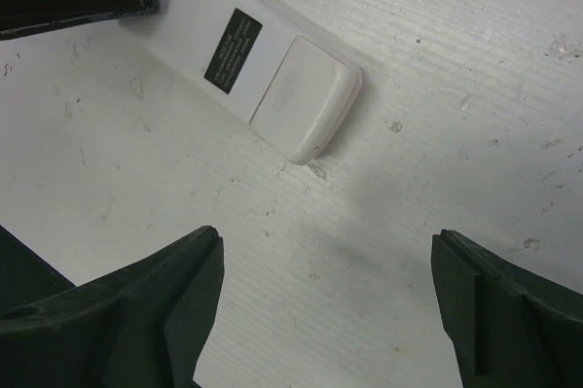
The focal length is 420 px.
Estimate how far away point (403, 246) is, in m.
0.201
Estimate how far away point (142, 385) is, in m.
0.087
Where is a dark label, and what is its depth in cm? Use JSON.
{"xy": [242, 30], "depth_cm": 19.7}
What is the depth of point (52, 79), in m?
0.269
